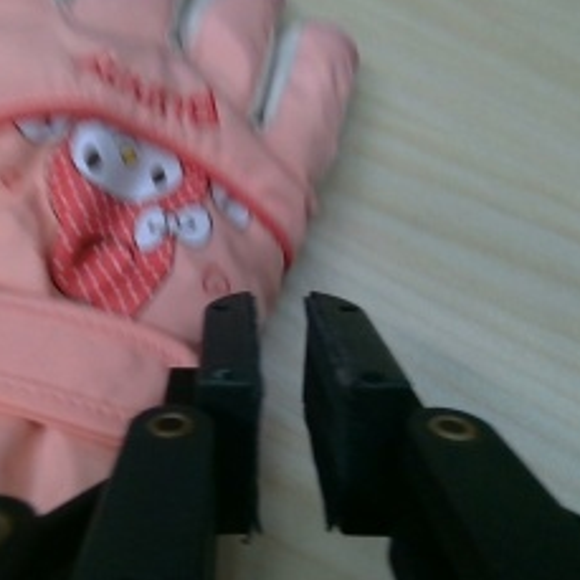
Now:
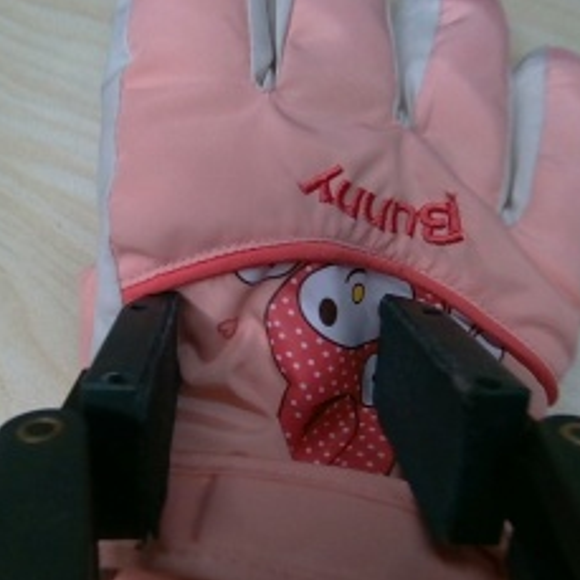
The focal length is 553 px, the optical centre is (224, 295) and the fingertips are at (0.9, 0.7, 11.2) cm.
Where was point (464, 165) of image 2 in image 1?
[224, 84]
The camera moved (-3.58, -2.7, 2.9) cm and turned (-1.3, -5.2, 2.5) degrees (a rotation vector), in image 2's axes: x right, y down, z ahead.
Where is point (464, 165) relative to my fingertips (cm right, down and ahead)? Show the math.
In image 1: (224, 84)
Lens distortion: small
With the camera's turn undone = (224, 84) rotated by (1.3, 5.2, -2.5) degrees = (265, 68)
Disparity in x = 265 − 464 = -199 px
Pixels from centre = 265 − 224 = 41 px
Depth = (focal length × move right − pixels from centre × move ahead) / disparity = (553 × (-3.58) − 41 × 2.9) / (-199) = (-1979.74 − 118.9) / (-199) = -2098.64 / (-199) = 10.5 cm
Right of the camera = (x − centre x) × depth / focal length = (464 − 224) × 10.5 / 553 = 4.6 cm
Down from the camera = (y − centre y) × depth / focal length = (165 − 295) × 10.5 / 553 = -2.5 cm
From the fingertips = (right, down, depth) − fingertips = (4.6, -2.5, 10.5) − (0.9, 0.7, 11.2) = (3.7, -3.2, -0.7) cm
Is that point where the fingertips would close? no
